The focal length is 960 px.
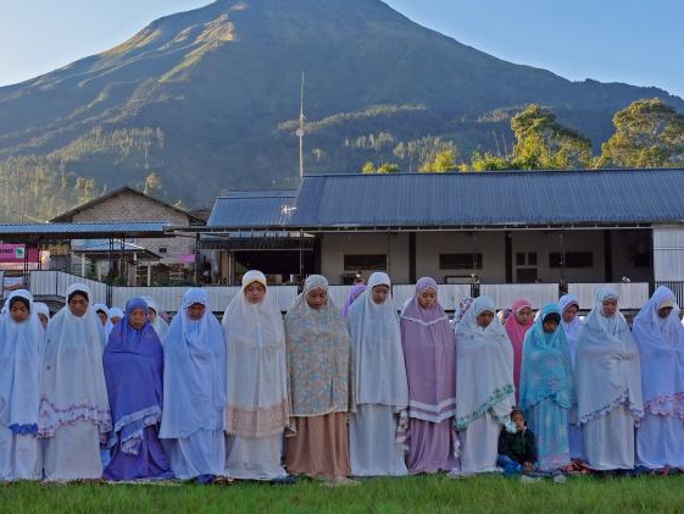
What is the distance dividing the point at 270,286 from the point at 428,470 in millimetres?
14752

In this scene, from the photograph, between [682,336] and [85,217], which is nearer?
[682,336]

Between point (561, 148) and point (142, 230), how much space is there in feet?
87.5

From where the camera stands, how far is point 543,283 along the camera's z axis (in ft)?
71.4

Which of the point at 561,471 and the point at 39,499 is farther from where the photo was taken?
the point at 561,471

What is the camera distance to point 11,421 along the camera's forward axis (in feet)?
22.7

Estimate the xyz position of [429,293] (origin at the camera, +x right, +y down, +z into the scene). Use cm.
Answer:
(69, 29, 770)

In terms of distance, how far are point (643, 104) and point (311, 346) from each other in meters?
42.7

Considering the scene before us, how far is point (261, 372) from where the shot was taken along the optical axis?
733 cm

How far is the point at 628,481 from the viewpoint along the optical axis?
6869 millimetres

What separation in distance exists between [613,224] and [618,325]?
14.7m

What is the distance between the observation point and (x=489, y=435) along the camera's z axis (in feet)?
24.7

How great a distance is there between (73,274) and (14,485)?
17185mm

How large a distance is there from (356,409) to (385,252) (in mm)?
16984

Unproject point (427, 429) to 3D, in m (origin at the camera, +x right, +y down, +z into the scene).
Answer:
(0.66, 1.34, 7.59)

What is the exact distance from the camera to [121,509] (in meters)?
5.68

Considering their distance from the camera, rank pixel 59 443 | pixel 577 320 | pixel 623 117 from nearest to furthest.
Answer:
pixel 59 443 → pixel 577 320 → pixel 623 117

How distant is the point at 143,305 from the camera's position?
24.6ft

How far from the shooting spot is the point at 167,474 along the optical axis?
7145 millimetres

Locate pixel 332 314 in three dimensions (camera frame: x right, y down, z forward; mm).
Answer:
(-79, 454, 7645)

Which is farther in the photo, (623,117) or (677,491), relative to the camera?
(623,117)

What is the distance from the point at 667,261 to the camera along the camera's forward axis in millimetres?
22221

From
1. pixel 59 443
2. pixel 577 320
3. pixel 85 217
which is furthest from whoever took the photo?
pixel 85 217
